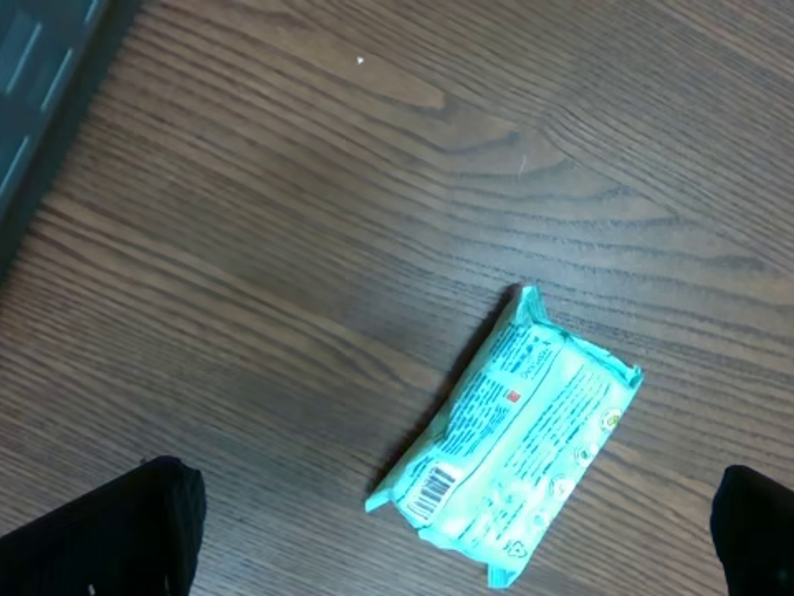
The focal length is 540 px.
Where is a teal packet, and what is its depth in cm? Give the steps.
Location: (478, 485)
Edge pixels: (437, 546), (584, 342)
Apparent size = √((584 - 437)² + (546 - 342)²) = 251 px
True size ≈ 11.7 cm
Depth = focal length · true size / apparent size = 540 · 11.7 / 251 = 25.2 cm
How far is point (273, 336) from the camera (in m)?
0.255
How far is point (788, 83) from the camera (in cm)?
28.1
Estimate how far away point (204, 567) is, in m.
0.255
